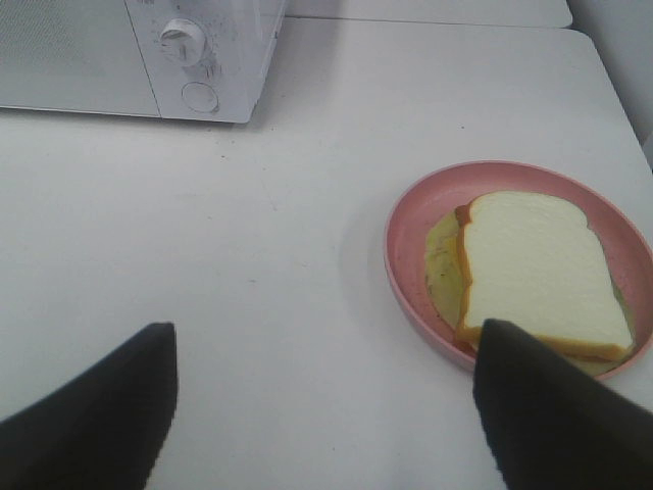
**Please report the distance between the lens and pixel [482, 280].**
About 36.0 cm

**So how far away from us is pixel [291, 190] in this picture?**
About 48.6 cm

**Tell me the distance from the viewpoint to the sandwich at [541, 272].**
About 36.3 cm

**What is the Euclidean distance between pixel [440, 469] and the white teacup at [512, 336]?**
I don't see any white teacup in this image.

